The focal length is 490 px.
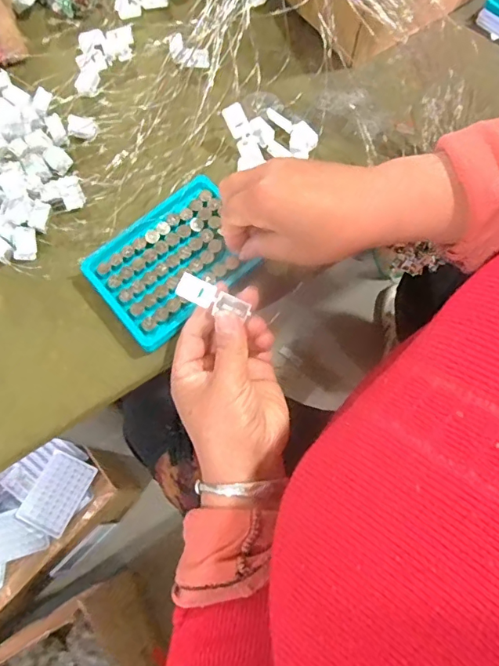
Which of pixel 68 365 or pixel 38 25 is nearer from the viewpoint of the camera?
pixel 68 365

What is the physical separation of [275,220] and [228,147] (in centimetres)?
16.4

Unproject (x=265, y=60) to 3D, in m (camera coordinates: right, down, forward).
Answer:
(0.016, -0.281, 0.488)

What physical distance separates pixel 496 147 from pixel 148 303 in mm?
266

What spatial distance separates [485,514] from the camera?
0.18 m

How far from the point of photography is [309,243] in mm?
333

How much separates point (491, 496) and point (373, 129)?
375 millimetres

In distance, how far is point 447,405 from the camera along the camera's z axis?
22.1 cm

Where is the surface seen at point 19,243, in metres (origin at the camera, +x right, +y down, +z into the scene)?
(-0.200, -0.078, 0.420)

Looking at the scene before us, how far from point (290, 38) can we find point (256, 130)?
0.386 ft

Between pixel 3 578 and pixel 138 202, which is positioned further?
pixel 3 578

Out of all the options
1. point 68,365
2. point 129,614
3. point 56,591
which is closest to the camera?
point 68,365

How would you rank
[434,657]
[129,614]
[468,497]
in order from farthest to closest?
1. [129,614]
2. [468,497]
3. [434,657]

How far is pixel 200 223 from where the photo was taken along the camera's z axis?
15.80 inches

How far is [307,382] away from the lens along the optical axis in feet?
3.66

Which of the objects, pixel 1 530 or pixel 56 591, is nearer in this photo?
pixel 1 530

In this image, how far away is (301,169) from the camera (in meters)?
0.32

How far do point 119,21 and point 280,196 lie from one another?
0.36 meters

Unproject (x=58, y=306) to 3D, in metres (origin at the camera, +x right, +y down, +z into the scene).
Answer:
(-0.166, -0.024, 0.422)

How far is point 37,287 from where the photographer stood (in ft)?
1.40

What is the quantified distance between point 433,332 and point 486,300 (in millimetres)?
33

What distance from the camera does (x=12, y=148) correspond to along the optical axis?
438 millimetres

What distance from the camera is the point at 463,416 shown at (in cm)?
21.2
